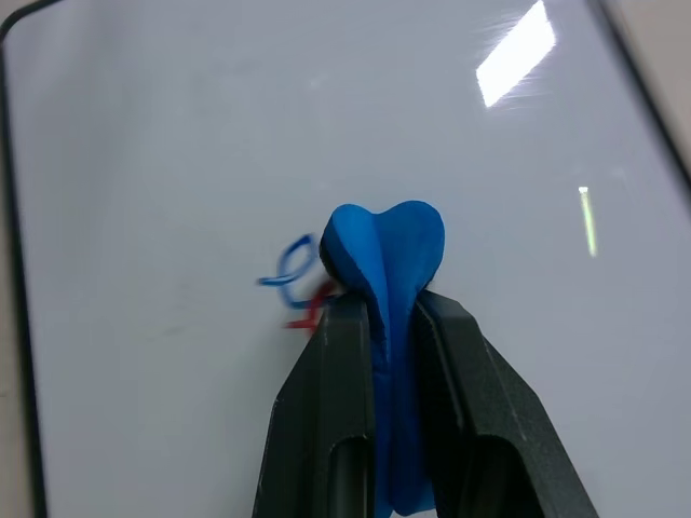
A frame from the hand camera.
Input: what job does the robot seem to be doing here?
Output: wiping marker off a whiteboard
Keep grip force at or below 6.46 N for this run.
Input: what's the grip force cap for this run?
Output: 6.46 N
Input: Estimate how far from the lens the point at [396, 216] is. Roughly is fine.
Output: I'd estimate 104mm.
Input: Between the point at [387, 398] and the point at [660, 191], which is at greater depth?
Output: The more distant is the point at [660, 191].
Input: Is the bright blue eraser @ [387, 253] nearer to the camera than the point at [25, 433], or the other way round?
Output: The bright blue eraser @ [387, 253] is closer to the camera.
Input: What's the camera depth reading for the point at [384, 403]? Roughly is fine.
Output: That's 80mm.
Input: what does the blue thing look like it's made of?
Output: It looks like a soft, bendable material such as cloth or foam.
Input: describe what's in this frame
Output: A black two-jaw gripper pinches a soft blue item over a glossy white board with blue and red marks on it.
